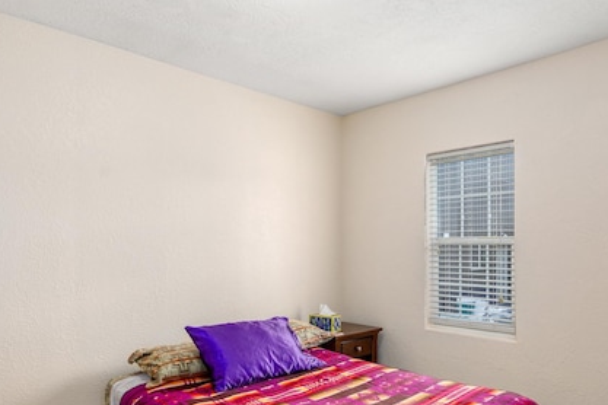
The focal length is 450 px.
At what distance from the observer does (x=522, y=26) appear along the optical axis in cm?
261

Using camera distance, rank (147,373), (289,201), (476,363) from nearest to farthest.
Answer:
(147,373) → (476,363) → (289,201)

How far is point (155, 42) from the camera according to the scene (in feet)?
9.55

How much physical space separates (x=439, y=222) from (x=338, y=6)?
6.16 feet

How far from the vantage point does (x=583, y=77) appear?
111 inches

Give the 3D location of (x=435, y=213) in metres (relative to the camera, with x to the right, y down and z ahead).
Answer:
(1.06, 0.10, 3.64)

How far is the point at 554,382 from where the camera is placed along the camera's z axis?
9.08 feet

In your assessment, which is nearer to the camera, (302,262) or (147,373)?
(147,373)

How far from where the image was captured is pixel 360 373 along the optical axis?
264 centimetres

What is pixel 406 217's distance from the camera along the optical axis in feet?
12.2

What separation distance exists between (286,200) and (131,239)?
4.45 feet

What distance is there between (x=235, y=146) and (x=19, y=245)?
1.60m

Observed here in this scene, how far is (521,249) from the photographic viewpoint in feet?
9.88

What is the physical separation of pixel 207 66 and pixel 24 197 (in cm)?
144

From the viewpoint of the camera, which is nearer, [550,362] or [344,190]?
[550,362]

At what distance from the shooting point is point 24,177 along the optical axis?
2.58 metres

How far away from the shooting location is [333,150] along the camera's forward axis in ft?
14.1

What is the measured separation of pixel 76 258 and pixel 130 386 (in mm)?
819

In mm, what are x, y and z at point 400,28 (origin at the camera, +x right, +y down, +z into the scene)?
(549, -980, 2656)

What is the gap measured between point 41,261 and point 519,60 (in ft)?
10.5

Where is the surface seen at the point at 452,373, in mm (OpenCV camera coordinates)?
(1118, 1290, 3278)

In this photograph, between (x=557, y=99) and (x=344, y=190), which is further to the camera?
(x=344, y=190)

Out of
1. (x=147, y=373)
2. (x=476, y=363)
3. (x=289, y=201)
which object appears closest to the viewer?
(x=147, y=373)
